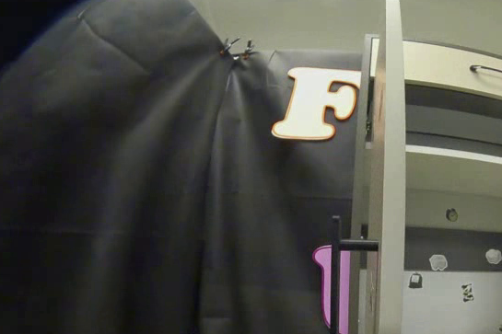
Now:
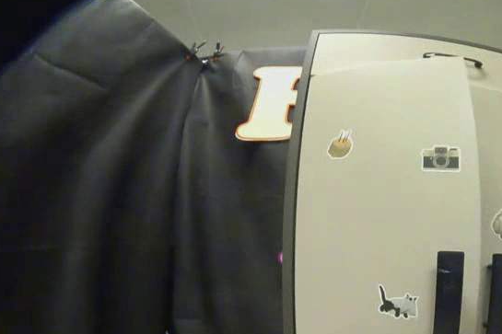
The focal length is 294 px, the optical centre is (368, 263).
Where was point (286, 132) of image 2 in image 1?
[326, 133]
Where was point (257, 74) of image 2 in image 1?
[292, 73]
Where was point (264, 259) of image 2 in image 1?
[296, 258]
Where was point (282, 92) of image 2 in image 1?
[318, 93]
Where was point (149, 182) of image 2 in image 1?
[182, 174]
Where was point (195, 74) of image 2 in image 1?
[227, 69]
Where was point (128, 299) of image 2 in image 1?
[156, 294]
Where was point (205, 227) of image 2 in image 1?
[237, 224]
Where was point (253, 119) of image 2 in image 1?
[290, 117]
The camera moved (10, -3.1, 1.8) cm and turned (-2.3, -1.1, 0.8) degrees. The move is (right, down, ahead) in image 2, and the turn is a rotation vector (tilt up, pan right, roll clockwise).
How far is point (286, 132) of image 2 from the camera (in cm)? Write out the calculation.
In image 1: (326, 133)
Lens distortion: too large to triangulate
Depth by eye: about 67.4 cm
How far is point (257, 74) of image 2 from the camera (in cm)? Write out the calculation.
In image 1: (292, 73)
Lens distortion: too large to triangulate
Depth by eye: about 65.0 cm
